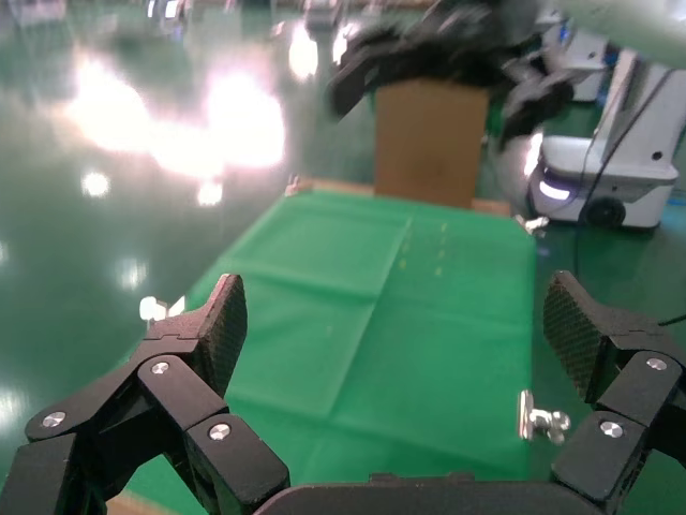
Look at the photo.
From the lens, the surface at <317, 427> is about 24.5 in away.
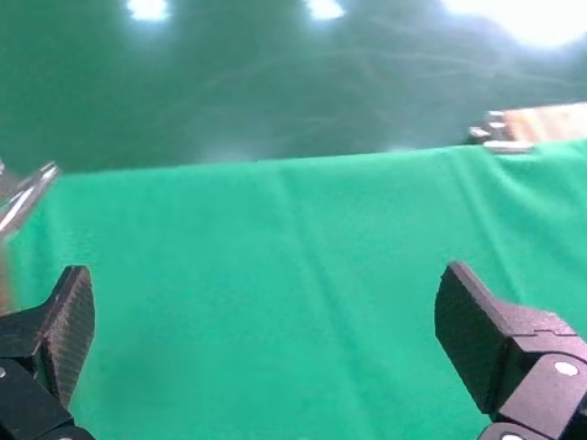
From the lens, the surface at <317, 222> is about 23.4 in away.
